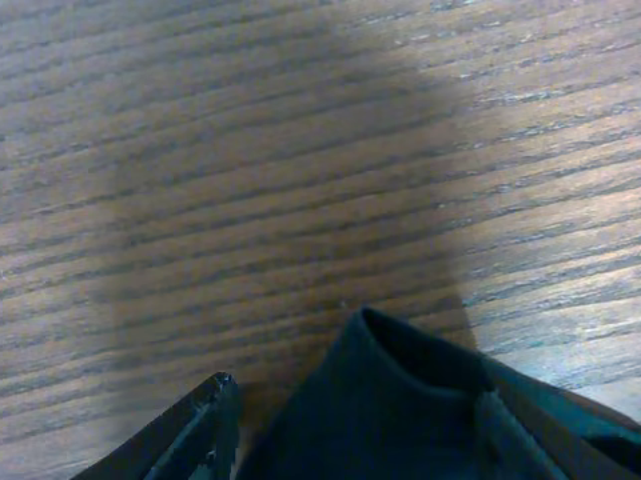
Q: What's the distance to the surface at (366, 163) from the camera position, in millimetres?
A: 96 millimetres
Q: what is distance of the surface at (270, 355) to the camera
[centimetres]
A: 9.9 centimetres
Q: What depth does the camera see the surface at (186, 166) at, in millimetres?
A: 98 millimetres
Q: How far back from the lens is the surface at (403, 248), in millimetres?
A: 97 millimetres
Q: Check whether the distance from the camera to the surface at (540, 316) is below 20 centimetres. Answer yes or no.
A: yes
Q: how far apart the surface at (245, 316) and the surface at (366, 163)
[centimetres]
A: 4.4 centimetres
